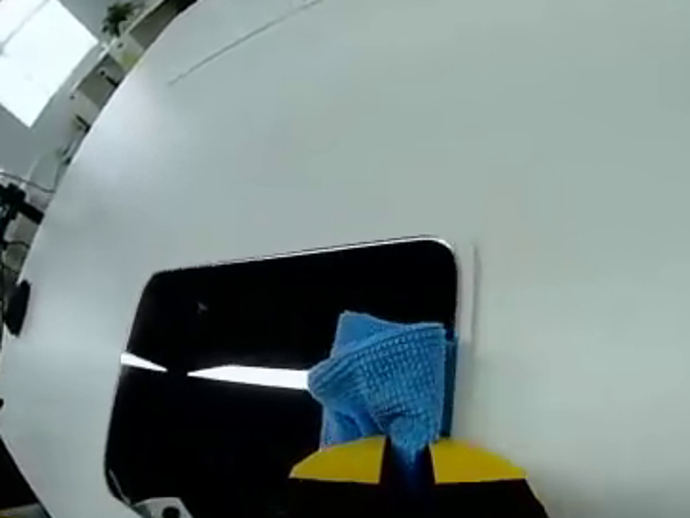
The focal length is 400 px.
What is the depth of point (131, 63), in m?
3.071
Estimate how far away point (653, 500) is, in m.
0.090
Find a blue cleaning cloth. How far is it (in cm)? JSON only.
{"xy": [382, 382], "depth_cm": 10.4}
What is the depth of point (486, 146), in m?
0.179
